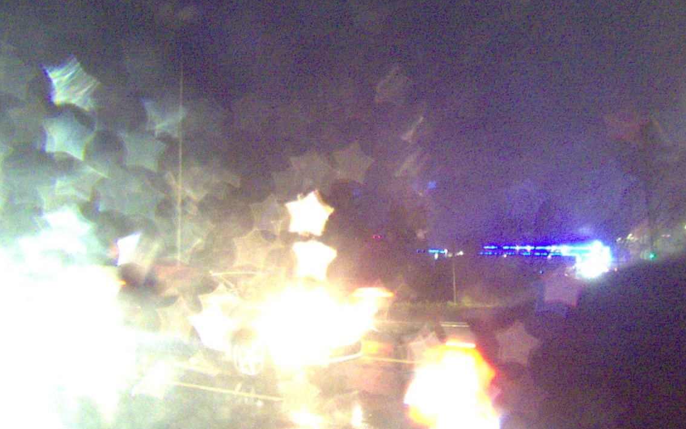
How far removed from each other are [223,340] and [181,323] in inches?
35.0

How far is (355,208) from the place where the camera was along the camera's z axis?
1753 inches

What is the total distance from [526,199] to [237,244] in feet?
99.1

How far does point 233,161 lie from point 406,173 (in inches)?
631

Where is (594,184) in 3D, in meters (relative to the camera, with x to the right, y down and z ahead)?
(13.37, -1.54, 32.31)

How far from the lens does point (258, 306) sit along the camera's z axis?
787 cm

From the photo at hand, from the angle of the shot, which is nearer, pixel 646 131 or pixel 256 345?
pixel 256 345

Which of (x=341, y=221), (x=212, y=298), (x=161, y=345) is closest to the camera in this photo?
(x=212, y=298)

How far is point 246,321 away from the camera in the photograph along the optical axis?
7704 mm

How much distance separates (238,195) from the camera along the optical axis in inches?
1990

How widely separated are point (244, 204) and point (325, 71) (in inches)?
1893

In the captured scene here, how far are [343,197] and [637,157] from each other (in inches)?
774

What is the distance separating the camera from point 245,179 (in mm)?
51023

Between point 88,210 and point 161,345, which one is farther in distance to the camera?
point 88,210

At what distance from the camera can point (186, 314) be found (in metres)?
8.45

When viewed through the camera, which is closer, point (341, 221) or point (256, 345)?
point (256, 345)

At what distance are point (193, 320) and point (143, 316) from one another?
1.11m

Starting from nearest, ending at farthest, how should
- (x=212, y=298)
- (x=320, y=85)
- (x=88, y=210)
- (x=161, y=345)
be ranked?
(x=320, y=85) < (x=212, y=298) < (x=161, y=345) < (x=88, y=210)

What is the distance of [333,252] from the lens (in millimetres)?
43030

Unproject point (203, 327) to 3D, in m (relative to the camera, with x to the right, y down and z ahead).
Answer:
(-1.91, 1.49, 8.18)

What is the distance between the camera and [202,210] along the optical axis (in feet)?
159

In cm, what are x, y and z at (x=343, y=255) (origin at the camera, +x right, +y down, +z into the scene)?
(1, 249, 3793)

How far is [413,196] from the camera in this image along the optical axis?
42.3 metres
